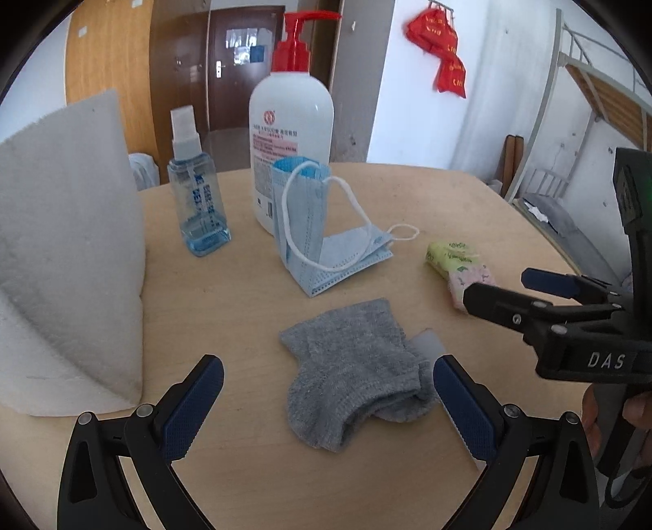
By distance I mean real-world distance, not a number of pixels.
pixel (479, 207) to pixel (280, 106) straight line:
345mm.
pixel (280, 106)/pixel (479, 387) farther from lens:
Pixel (280, 106).
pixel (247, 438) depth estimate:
115mm.
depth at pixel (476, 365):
158mm.
